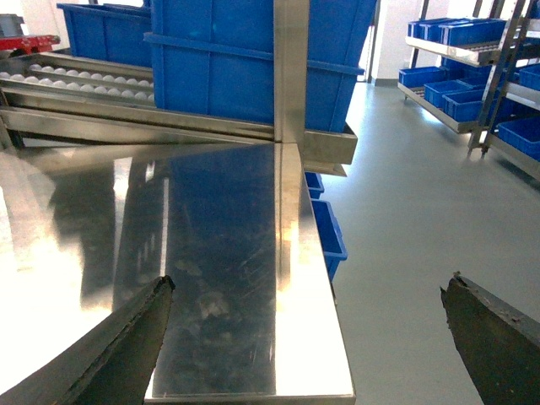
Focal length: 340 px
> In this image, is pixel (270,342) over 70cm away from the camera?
nope
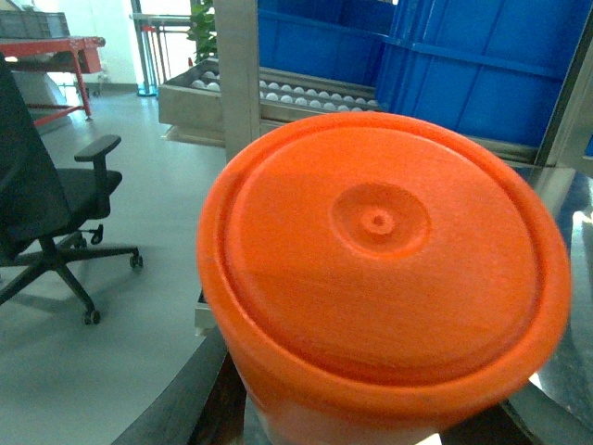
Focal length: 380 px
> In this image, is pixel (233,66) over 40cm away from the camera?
yep
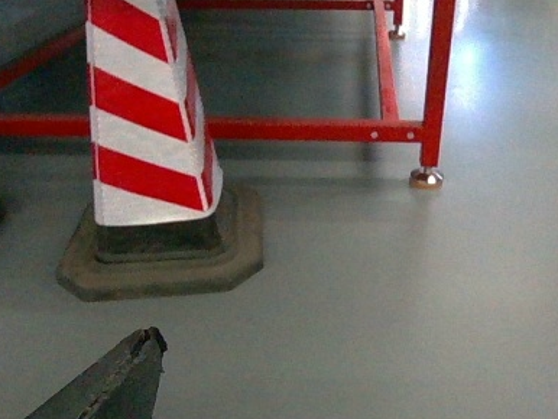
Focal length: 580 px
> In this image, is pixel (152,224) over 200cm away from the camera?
nope
